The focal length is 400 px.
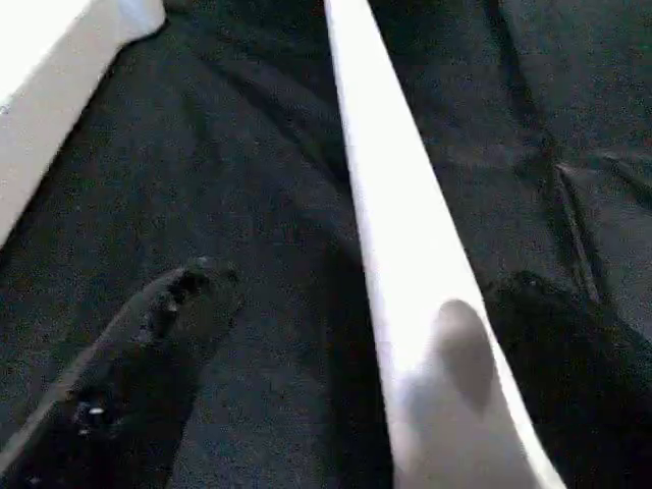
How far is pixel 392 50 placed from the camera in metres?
0.29

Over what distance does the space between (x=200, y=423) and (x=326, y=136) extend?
156 mm

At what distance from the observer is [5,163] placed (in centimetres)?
16.1

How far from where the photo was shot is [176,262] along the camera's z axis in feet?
0.58

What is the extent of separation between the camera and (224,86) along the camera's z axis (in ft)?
0.79

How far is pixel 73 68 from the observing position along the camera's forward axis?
20.3 cm

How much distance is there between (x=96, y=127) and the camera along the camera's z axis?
8.50 inches

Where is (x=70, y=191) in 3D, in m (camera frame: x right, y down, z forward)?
(-0.124, -0.028, 0.192)

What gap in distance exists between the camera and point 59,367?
148 millimetres

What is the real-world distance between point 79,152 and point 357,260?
0.504ft

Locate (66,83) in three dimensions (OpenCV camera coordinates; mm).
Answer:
(-129, -83, 198)

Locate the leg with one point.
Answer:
(387, 204)

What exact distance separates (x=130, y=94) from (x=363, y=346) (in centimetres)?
19.7

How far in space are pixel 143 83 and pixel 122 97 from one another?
0.02 meters

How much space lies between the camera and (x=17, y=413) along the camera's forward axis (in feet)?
0.46
